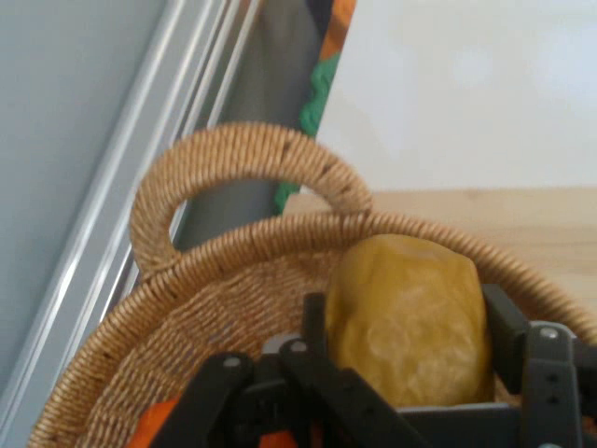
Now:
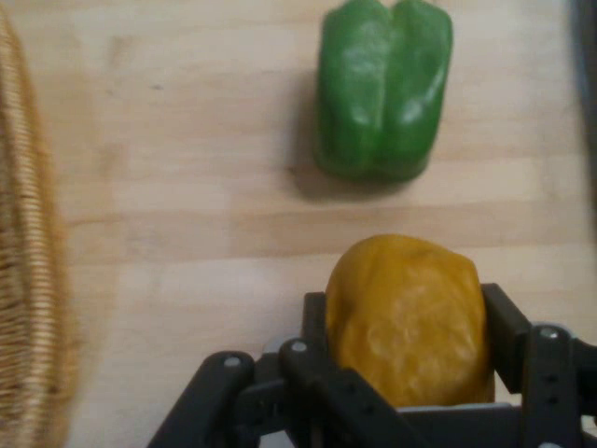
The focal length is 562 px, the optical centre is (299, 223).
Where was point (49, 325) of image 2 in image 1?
out of view
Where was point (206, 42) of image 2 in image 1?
out of view
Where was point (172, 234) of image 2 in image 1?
out of view
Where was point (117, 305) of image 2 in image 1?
out of view
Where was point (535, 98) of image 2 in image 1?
out of view
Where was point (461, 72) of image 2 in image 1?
out of view
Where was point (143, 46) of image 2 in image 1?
out of view
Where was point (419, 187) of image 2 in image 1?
out of view
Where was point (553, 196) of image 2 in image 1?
out of view
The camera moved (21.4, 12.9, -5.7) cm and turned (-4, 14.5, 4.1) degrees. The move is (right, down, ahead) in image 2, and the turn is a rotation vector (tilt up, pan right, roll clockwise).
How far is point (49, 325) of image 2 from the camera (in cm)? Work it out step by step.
Same point in image 1: out of view, so can't triangulate
Estimated depth ≈ 23.7 cm
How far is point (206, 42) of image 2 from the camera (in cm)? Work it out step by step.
Same point in image 1: out of view, so can't triangulate
Estimated depth ≈ 34.3 cm
